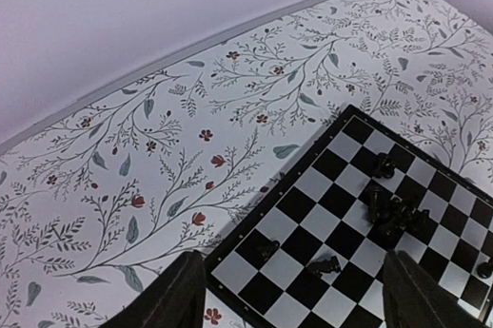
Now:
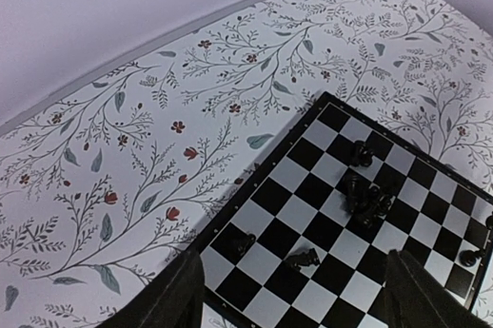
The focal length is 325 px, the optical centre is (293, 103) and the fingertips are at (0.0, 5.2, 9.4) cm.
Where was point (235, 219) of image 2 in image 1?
[260, 225]
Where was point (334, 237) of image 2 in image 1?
[355, 245]
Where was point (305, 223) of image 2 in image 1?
[328, 232]
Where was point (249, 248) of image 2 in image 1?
[273, 254]
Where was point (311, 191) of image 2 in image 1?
[334, 201]
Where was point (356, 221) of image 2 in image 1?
[378, 232]
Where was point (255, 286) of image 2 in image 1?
[277, 291]
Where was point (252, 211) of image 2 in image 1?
[277, 218]
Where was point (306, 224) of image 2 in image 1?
[329, 233]
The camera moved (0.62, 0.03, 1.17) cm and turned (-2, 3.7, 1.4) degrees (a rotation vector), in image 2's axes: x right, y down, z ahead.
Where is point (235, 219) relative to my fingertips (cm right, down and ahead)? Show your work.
Match in image 1: (260, 225)
Lens distortion: small
Without the rotation = (260, 225) rotated by (2, -3.7, -1.4) degrees = (242, 214)
Parallax in x = 242 - 235 = 7 px, too small to triangulate
Estimated depth ≈ 30.1 cm
Right of the camera ≈ -5.6 cm
Down from the camera ≈ 11.3 cm
Offset = (right, down, depth) - fingertips = (-5.6, 11.3, 30.1) - (0.0, 5.2, 9.4) = (-5.6, 6.1, 20.7) cm
If I closed now, would that point be between the fingertips? no
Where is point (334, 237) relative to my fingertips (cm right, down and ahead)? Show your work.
Match in image 1: (355, 245)
Lens distortion: too large to triangulate
Estimated depth ≈ 30.2 cm
Right of the camera ≈ 4.1 cm
Down from the camera ≈ 13.2 cm
Offset = (right, down, depth) - fingertips = (4.1, 13.2, 30.2) - (0.0, 5.2, 9.4) = (4.1, 8.0, 20.8) cm
If I closed now, would that point be between the fingertips? no
